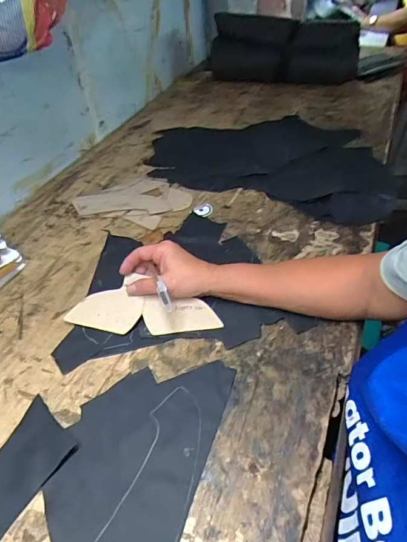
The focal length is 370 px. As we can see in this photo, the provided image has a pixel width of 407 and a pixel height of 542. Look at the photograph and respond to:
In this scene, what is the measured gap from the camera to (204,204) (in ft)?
2.185

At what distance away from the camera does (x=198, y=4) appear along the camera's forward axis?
116.1 centimetres

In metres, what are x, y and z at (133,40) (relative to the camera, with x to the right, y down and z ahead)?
(-0.166, -0.543, 0.898)

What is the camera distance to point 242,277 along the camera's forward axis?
0.464 metres

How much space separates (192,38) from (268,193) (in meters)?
0.734

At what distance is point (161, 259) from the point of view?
476mm

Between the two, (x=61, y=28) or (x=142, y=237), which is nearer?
(x=142, y=237)

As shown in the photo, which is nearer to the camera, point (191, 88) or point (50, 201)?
point (50, 201)

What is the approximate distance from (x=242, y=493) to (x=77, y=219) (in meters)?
0.507

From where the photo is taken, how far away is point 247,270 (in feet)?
1.544

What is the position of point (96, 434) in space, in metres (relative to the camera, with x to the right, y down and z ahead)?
(-0.108, 0.165, 0.375)

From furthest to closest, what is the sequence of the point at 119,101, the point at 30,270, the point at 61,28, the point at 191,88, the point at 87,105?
the point at 191,88
the point at 119,101
the point at 87,105
the point at 61,28
the point at 30,270

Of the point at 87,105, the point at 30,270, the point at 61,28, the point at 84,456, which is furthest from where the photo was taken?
the point at 87,105

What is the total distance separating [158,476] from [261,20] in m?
1.104

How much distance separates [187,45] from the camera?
1.148 metres

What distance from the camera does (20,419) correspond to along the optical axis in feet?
1.315

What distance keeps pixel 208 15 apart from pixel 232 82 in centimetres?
39.7

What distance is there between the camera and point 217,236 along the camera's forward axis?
1.965 feet

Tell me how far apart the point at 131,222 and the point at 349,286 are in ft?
1.239

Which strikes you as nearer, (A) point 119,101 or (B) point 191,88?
(A) point 119,101

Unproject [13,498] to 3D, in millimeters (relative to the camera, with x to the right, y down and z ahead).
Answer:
(-174, 208, 341)

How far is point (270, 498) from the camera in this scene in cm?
32.5

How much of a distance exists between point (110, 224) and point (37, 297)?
17.8 centimetres
